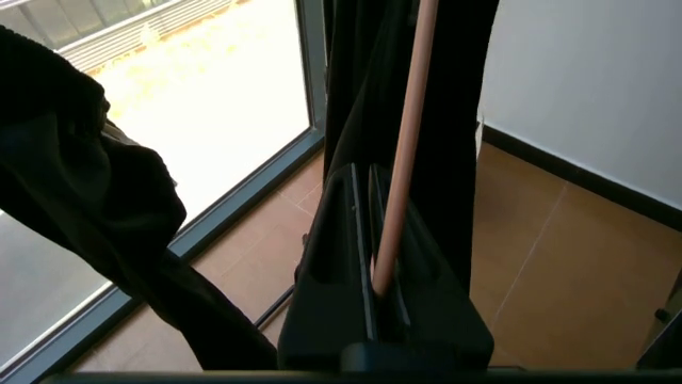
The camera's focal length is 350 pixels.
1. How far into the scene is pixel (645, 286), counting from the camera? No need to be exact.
That's 115 cm.
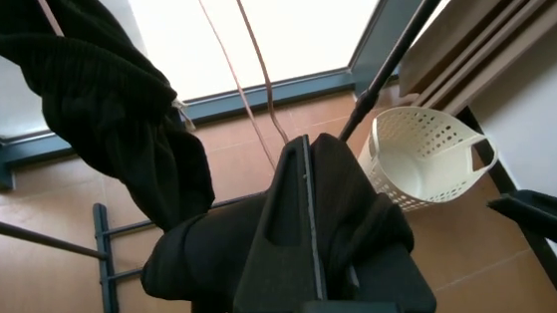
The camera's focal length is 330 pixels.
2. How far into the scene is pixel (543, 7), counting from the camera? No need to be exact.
That's 91 cm.
